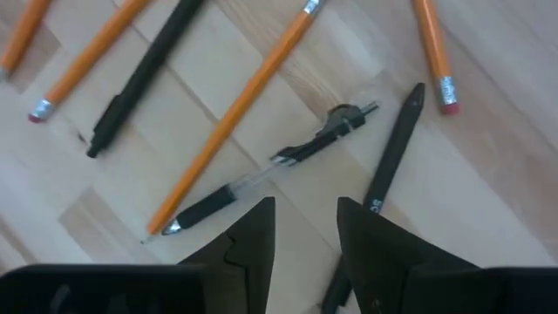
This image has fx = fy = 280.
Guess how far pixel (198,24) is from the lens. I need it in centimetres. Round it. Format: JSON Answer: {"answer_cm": 16}
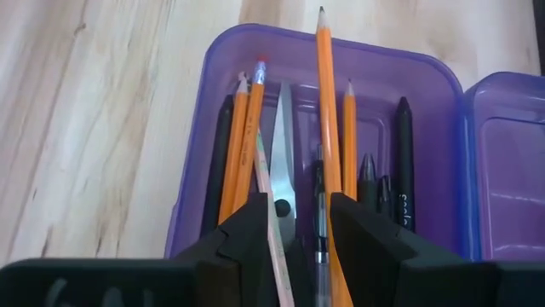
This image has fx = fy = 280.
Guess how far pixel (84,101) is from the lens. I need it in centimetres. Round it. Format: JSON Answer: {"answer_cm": 16}
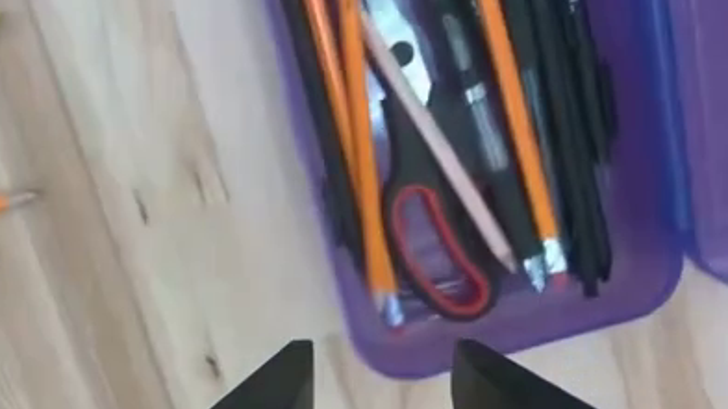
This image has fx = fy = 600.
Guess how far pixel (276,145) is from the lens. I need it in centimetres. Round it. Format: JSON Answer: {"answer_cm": 26}
